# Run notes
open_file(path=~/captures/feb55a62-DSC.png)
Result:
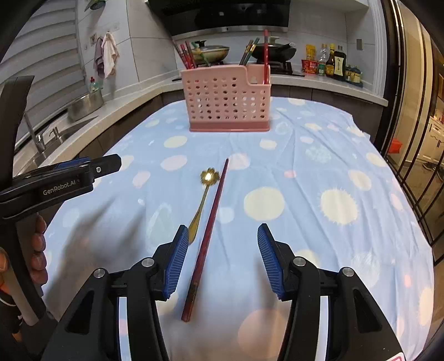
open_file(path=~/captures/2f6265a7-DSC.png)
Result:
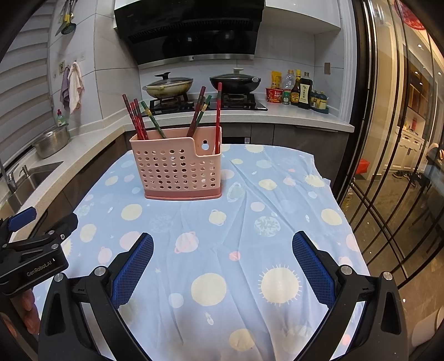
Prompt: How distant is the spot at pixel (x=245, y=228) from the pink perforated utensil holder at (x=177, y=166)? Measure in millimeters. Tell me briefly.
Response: 176 millimeters

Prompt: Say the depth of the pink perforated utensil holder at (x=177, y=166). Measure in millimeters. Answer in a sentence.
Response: It's roughly 330 millimeters from the lens.

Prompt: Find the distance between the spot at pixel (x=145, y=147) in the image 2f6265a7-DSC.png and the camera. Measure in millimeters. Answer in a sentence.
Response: I'd estimate 304 millimeters.

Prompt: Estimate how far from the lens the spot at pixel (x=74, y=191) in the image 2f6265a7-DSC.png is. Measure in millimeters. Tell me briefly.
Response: Around 458 millimeters.

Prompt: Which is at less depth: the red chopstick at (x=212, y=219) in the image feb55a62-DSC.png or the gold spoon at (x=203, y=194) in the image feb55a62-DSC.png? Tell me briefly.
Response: The red chopstick, by the look of it.

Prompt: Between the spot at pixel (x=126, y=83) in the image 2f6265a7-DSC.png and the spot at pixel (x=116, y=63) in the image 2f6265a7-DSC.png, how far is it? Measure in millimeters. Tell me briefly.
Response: Looks like 196 millimeters.

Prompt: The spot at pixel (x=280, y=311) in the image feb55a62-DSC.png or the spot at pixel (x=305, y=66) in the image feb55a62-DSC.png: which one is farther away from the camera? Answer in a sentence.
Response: The spot at pixel (x=305, y=66) in the image feb55a62-DSC.png lies farther out.

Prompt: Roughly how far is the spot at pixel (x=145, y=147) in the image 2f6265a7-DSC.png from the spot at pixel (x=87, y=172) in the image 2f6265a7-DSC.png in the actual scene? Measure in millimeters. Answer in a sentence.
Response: It's about 447 millimeters.

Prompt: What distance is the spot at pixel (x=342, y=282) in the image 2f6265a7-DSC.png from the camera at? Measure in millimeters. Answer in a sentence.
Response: The camera is 58 millimeters from the spot at pixel (x=342, y=282) in the image 2f6265a7-DSC.png.

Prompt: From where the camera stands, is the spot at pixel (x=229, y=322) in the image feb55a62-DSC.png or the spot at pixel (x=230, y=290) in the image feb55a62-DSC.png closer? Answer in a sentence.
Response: Pretty sure it's the spot at pixel (x=229, y=322) in the image feb55a62-DSC.png.

